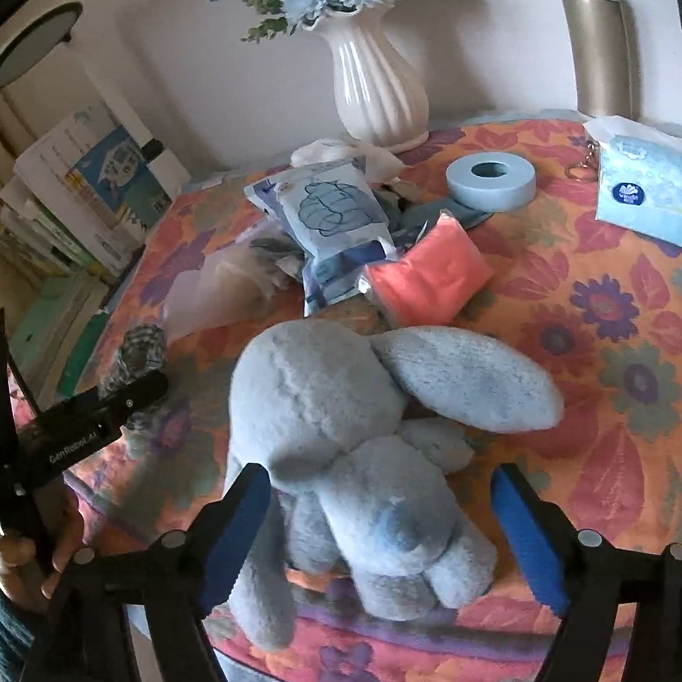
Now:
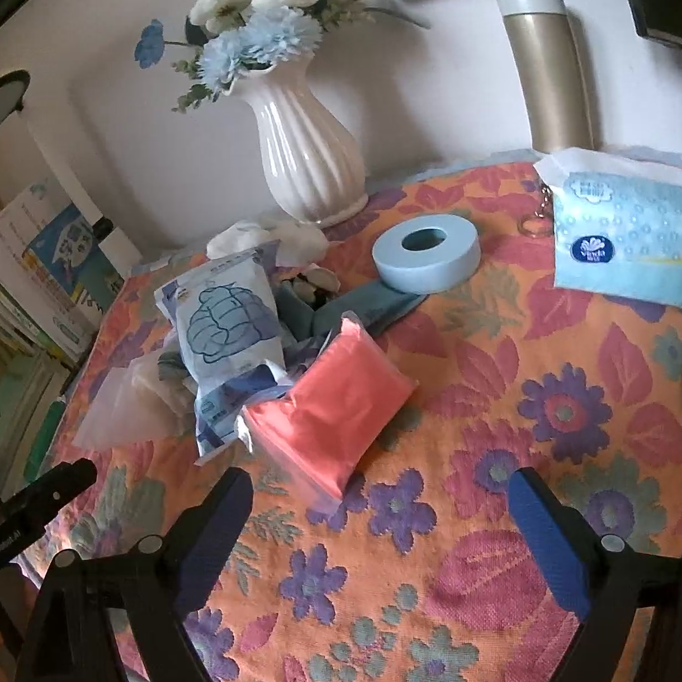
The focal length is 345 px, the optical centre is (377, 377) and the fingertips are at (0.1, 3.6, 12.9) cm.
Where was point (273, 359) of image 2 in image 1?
[384, 237]
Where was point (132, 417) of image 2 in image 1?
[214, 302]
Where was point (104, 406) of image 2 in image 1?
[185, 292]
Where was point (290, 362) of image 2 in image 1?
[395, 242]
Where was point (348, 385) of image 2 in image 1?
[449, 259]
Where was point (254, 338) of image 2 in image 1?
[366, 221]
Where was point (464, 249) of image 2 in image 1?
[525, 181]
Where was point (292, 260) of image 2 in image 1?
[372, 176]
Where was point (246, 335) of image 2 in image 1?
[358, 218]
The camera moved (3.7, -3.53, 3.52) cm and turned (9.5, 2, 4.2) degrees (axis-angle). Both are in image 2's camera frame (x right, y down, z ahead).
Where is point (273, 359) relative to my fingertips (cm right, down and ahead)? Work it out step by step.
In image 1: (384, 237)
Lens distortion: small
With the camera's turn undone = (384, 237) rotated by (-9.5, -2, -4.2) degrees = (364, 300)
Parallax in x = 364 − 273 = 91 px
Pixels from centre = 364 − 377 = -13 px
Depth = (focal length × move right − pixels from centre × move ahead) / parallax = (345 × 3.7 − (-13) × 3.52) / 91 = (1276.5 − (-45.76)) / 91 = 1322.26 / 91 = 14.5 cm
Right of the camera ≈ -4.6 cm
Down from the camera ≈ -0.8 cm
Offset = (right, down, depth) − fingertips = (-4.6, -0.8, 14.5) − (0.1, 3.6, 12.9) = (-4.7, -4.4, 1.6) cm
Between the fingers? no
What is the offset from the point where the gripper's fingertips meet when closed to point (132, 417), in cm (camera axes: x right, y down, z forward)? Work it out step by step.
In image 1: (214, 302)
Lens distortion: too large to triangulate
Estimated depth ≈ 18.2 cm
Right of the camera ≈ -15.9 cm
Down from the camera ≈ 2.6 cm
Offset = (right, down, depth) − fingertips = (-15.9, 2.6, 18.2) − (0.1, 3.6, 12.9) = (-16.0, -1.0, 5.3) cm
Between the fingers? no
